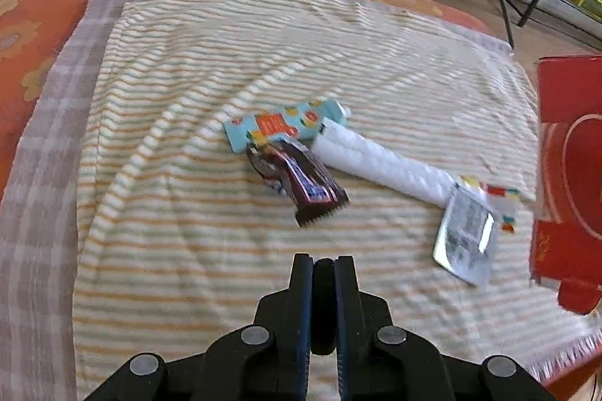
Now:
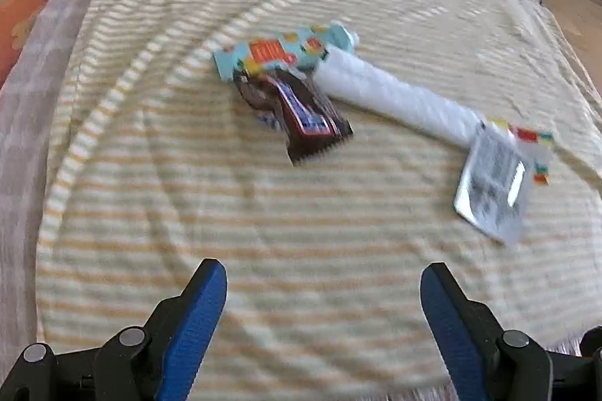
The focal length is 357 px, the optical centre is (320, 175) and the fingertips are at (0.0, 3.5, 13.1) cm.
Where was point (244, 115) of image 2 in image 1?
[255, 183]
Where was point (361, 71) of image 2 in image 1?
[354, 144]
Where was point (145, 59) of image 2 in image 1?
[162, 127]
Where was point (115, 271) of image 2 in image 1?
[150, 319]
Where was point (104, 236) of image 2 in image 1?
[138, 288]
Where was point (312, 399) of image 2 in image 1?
out of view
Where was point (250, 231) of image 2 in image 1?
[266, 283]
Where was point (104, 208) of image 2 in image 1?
[136, 263]
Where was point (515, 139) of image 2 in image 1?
[485, 195]
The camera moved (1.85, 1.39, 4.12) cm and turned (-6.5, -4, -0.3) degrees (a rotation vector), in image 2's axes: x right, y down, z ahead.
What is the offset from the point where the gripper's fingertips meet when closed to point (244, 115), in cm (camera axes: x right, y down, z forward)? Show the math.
In image 1: (255, 183)
Lens distortion: small
With the camera's turn undone = (255, 183) rotated by (6.5, 4, 0.3) degrees = (280, 142)
Parallax in x = 280 - 244 = 36 px
Pixels from centre = 280 - 320 = -40 px
Depth = (focal length * move right - pixels from centre * move ahead) / parallax = (357 * 1.85 - (-40) * 4.12) / 36 = (660.45 - (-164.8)) / 36 = 825.25 / 36 = 22.9 cm
Right of the camera = (x - centre x) * depth / focal length = (244 - 320) * 22.9 / 357 = -4.9 cm
Down from the camera = (y - centre y) * depth / focal length = (115 - 175) * 22.9 / 357 = -3.8 cm
From the fingertips = (right, down, depth) - fingertips = (-4.9, -3.8, 22.9) - (0.0, 3.5, 13.1) = (-4.9, -7.3, 9.8) cm
Between the fingers? no
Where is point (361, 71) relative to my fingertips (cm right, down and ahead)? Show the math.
In image 1: (354, 144)
Lens distortion: too large to triangulate
Depth: about 23.7 cm
Right of the camera: about 2.8 cm
Down from the camera: about -7.1 cm
From the fingertips = (right, down, depth) - fingertips = (2.8, -7.1, 23.7) - (0.0, 3.5, 13.1) = (2.8, -10.6, 10.6) cm
Between the fingers? no
